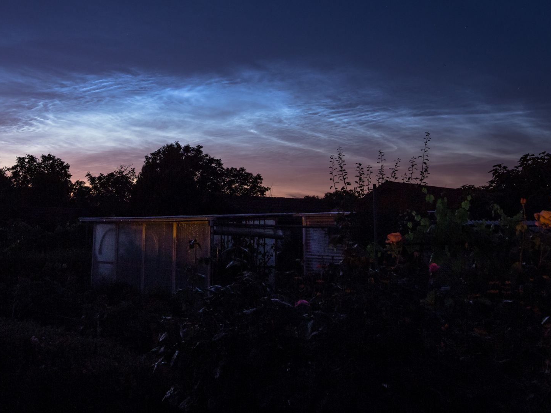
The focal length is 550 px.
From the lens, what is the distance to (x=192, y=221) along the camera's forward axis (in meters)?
12.3

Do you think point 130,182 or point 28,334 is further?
point 130,182

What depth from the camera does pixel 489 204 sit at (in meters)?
11.0

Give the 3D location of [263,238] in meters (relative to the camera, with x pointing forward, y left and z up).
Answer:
(12.48, 0.28, -0.74)

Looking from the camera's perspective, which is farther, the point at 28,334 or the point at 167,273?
the point at 167,273

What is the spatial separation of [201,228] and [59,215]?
21.9 m

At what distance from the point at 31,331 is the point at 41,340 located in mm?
614

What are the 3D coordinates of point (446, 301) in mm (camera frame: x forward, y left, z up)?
(3693, -1148, -636)

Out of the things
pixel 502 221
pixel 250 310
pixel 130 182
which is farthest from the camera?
pixel 130 182

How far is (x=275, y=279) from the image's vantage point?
9659 mm

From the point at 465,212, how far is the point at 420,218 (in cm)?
65

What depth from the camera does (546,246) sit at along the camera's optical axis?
3909 millimetres

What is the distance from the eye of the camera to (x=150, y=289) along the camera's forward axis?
1299 centimetres

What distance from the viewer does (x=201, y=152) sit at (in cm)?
3177

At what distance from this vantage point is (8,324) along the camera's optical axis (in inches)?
289

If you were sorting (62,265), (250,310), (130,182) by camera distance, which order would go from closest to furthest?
(250,310) → (62,265) → (130,182)

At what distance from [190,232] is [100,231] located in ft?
14.1

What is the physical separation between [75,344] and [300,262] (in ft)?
8.71

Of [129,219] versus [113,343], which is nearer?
[113,343]

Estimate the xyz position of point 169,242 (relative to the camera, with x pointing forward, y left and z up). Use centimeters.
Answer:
(1304, 255, -86)

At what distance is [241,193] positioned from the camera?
3580cm

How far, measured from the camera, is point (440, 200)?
170 inches

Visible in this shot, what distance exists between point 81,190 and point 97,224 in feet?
110
